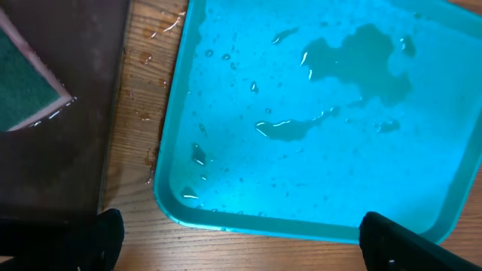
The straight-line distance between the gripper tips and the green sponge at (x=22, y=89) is twenty-one centimetres.
